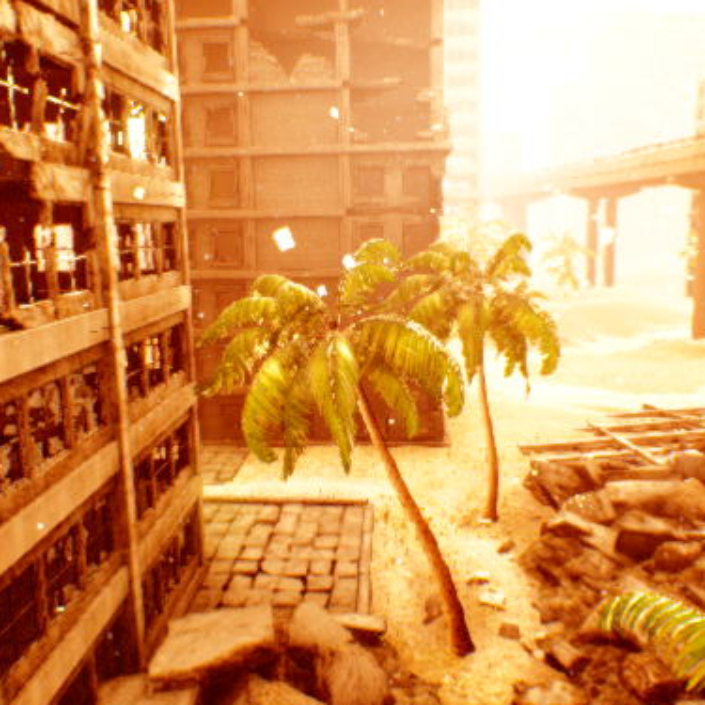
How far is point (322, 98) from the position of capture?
1153 inches

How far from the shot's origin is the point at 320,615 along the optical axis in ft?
52.9

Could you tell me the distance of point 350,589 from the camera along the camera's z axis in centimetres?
1917

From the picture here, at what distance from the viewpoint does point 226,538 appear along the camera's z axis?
2228 cm

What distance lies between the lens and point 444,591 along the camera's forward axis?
16385 millimetres

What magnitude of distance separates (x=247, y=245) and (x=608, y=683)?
78.5ft

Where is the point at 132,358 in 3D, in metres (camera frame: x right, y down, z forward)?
(-6.81, 0.11, 18.65)

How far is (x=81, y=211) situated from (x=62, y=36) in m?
3.38

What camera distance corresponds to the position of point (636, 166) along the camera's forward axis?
6713 cm

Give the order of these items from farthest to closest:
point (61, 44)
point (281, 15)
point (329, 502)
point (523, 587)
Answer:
1. point (281, 15)
2. point (329, 502)
3. point (523, 587)
4. point (61, 44)

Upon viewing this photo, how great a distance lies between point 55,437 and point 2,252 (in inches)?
229

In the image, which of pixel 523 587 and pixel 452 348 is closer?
pixel 523 587

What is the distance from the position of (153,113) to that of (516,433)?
84.2 feet

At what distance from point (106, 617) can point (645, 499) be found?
1938cm

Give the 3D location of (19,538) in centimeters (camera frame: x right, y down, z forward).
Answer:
(-554, 305, 1025)

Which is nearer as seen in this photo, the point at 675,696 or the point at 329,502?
the point at 675,696

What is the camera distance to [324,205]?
30415 millimetres

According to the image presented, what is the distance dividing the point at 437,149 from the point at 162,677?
24.6 meters

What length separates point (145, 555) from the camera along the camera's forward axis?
15372 millimetres

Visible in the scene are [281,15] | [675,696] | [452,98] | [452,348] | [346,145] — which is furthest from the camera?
[452,98]

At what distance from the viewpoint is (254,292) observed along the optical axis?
64.4 ft

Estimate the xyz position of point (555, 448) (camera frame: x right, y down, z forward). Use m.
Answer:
(10.58, 4.88, 31.80)

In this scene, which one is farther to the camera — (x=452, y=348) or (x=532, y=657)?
(x=452, y=348)
